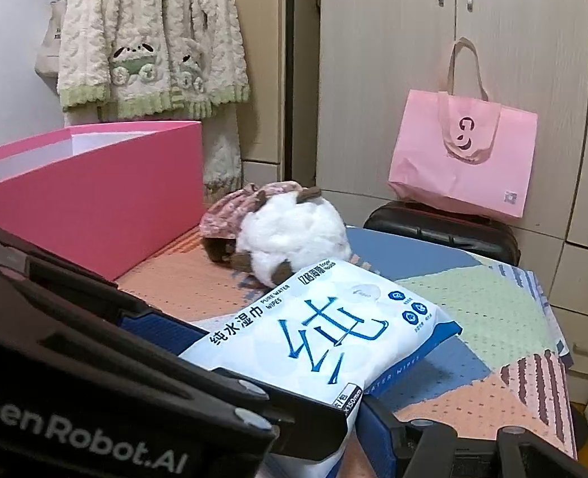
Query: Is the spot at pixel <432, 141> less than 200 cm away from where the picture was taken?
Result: Yes.
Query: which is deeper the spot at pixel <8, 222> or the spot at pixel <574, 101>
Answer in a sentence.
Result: The spot at pixel <574, 101> lies farther out.
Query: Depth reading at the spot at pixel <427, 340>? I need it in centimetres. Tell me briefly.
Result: Close to 16.3 cm.
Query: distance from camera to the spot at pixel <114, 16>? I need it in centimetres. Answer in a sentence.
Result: Its depth is about 84.9 cm.
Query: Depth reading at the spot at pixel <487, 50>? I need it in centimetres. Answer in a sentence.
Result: The spot at pixel <487, 50> sits about 85.0 cm away.
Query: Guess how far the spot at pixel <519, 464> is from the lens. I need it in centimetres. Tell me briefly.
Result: 6.6 cm, roughly.
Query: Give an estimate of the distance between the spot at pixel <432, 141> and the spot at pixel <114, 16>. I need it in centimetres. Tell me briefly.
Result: Estimated: 79.9 cm.
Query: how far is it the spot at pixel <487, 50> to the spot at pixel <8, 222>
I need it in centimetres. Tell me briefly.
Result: Estimated: 99.8 cm.
